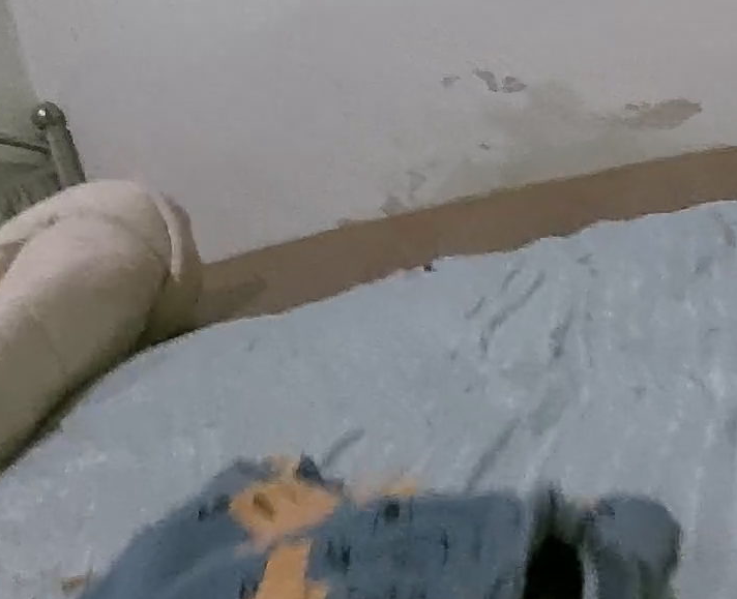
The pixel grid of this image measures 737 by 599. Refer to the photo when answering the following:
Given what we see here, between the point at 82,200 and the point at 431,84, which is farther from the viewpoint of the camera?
the point at 431,84

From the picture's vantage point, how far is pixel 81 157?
2.027m

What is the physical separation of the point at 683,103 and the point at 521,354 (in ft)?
3.553

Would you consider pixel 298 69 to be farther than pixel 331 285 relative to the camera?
Yes

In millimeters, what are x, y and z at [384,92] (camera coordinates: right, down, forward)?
(22, -439, 1603)

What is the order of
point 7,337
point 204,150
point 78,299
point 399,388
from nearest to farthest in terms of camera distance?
point 399,388 < point 7,337 < point 78,299 < point 204,150

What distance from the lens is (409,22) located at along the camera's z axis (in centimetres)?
152.8

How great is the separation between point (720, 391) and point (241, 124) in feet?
5.198

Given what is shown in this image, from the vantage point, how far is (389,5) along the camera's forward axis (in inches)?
60.33

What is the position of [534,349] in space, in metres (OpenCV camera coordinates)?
(0.104, 0.030, 0.478)

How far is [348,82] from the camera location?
1629 mm

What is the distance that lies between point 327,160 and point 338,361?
1.169 meters

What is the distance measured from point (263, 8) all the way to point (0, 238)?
0.828m

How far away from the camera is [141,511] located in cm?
45.0

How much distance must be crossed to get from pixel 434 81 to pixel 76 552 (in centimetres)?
131.2

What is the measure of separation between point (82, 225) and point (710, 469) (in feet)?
3.124

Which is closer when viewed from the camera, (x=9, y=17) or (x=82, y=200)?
(x=82, y=200)

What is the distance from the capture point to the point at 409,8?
59.77 inches

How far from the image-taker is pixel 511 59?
146.9 cm

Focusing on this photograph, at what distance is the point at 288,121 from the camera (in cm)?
172.3

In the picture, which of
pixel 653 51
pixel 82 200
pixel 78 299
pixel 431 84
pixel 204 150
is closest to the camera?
pixel 78 299

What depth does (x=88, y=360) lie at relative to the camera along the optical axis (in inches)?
35.37

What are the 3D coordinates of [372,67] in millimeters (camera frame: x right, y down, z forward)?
(-6, -493, 1596)
